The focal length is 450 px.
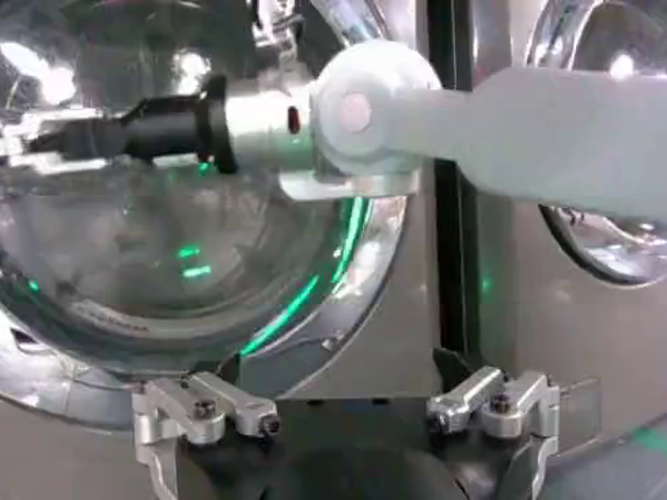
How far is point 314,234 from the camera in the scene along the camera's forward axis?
40.3 cm

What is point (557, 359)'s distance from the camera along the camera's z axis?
20.15 inches

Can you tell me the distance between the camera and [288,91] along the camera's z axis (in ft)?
0.900

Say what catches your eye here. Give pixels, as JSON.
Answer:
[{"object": "glass", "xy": [103, 228]}]

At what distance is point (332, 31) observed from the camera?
38.5 centimetres

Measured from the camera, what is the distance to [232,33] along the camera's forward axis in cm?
37.6

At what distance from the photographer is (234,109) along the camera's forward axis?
27.6 cm
